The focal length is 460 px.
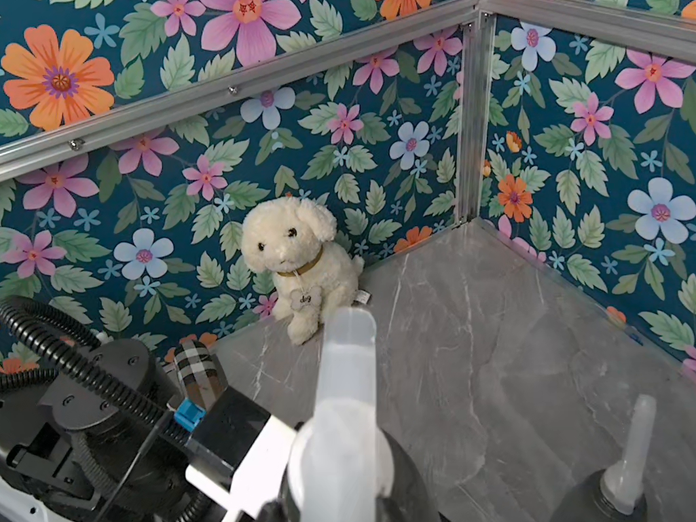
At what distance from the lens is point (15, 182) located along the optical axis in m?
0.555

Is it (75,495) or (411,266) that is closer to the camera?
(75,495)

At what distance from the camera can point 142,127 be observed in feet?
1.898

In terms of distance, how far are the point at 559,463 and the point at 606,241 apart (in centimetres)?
32.9

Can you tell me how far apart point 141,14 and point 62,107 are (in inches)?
5.66

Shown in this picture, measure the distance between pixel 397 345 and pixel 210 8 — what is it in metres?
0.534

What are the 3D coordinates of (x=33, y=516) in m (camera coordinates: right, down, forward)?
(-0.298, 0.226, 0.409)

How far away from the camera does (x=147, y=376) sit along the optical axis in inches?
9.97

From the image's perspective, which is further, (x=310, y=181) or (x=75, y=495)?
(x=310, y=181)

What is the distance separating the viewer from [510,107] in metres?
0.809

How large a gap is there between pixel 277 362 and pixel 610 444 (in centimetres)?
47.8

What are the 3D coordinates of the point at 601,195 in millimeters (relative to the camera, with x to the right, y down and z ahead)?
(377, -91, 721)

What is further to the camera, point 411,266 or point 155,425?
point 411,266

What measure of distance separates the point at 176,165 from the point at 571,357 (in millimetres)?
645

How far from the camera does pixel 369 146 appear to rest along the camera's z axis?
2.651ft

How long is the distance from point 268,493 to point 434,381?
0.537 metres

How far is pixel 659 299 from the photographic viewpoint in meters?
0.701

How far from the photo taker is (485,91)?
0.838m

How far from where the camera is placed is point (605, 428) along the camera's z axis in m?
0.632

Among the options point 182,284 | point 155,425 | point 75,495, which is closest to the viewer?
point 155,425

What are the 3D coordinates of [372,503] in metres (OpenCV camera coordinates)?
(0.004, 0.040, 0.081)

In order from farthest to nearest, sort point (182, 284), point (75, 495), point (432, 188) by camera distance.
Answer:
point (432, 188) → point (182, 284) → point (75, 495)

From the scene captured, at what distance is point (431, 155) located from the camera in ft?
2.934
